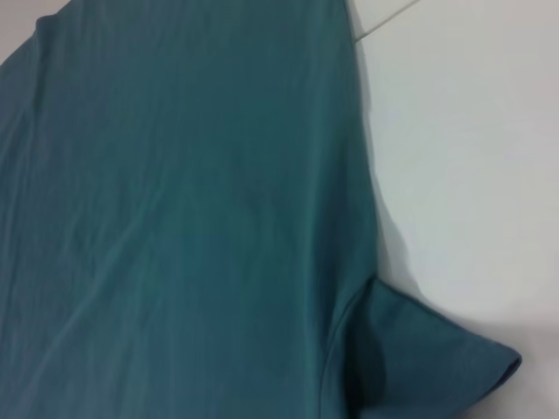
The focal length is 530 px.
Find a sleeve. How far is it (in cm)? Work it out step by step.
Pixel: (414, 366)
Edge pixels: (346, 339), (472, 404)
Size in the image = √((472 - 346)² + (404 - 339)²) = 142 px
Real size ≈ 5.9 cm
Distance from the camera = focal length × real size / size in the image = 530 × 5.9 / 142 = 22.0 cm
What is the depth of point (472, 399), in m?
0.203
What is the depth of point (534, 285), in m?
0.206
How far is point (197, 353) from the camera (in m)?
0.298
